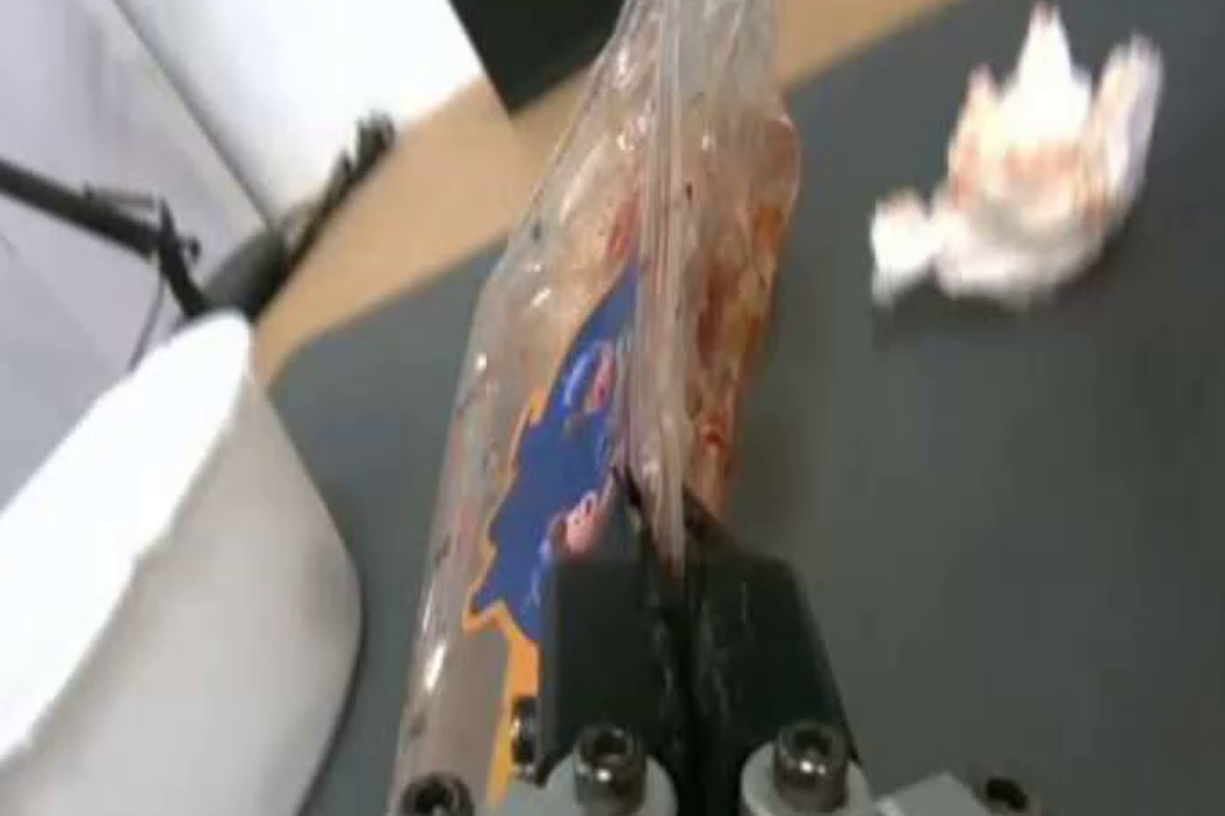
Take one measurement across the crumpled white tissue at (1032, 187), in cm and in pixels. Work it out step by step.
True span ≈ 5.5 cm
Endpoints: (954, 129), (1107, 242)
Apparent span = sqrt((1107 - 954)^2 + (242 - 129)^2) = 190 px
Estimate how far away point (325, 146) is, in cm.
89.7
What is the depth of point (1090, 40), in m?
0.28
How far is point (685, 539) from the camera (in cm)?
12.9
